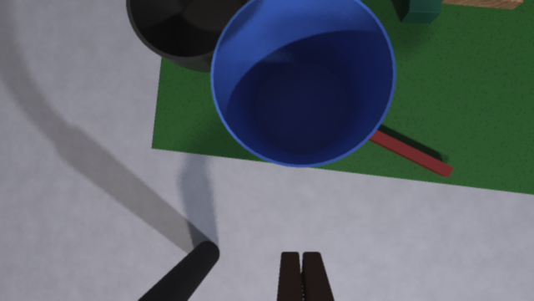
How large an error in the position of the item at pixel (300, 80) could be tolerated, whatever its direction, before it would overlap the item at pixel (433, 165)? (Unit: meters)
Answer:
0.024
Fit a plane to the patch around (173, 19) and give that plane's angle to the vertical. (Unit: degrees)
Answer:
12
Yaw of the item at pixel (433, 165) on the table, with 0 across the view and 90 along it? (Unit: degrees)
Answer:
27
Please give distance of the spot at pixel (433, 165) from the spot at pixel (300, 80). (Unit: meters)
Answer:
0.184
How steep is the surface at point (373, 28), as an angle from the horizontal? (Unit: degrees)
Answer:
90
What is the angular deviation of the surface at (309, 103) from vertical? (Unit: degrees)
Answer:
90
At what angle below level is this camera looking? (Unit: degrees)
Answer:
84
